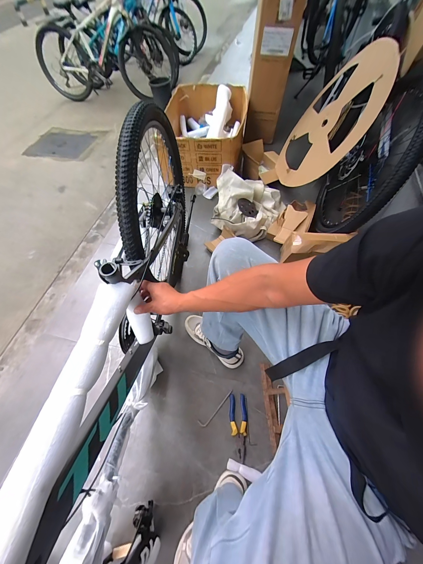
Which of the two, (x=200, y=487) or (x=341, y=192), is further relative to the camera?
(x=341, y=192)

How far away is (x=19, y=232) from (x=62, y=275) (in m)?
0.514

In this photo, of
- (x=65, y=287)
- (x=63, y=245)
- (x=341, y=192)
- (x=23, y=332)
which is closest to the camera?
(x=341, y=192)

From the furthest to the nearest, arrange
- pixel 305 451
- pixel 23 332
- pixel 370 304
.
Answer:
1. pixel 23 332
2. pixel 305 451
3. pixel 370 304

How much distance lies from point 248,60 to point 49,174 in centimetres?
198.1

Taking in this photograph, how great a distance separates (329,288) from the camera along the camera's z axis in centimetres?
33.6

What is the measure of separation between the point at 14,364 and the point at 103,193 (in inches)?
53.67

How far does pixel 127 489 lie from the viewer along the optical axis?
701mm

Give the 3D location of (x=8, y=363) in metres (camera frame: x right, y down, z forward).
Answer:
(-1.040, 0.417, 1.159)

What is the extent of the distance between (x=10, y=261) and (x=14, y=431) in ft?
3.594

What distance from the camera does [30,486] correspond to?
0.949ft

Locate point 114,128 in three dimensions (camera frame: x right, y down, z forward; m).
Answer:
(-0.998, -1.581, 2.339)

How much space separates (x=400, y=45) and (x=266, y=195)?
0.667m

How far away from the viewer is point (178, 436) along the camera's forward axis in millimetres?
763

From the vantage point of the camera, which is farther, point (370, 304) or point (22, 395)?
point (22, 395)

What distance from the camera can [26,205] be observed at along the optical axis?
1.727 metres

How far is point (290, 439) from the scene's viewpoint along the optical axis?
1.434ft

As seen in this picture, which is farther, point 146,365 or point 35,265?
point 35,265

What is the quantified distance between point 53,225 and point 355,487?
6.548ft

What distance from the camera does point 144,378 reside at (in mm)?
734

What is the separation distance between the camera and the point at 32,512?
27.3 cm

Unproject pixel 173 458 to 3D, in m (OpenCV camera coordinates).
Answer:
(-0.123, 0.569, 0.732)

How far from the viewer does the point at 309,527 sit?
331 mm
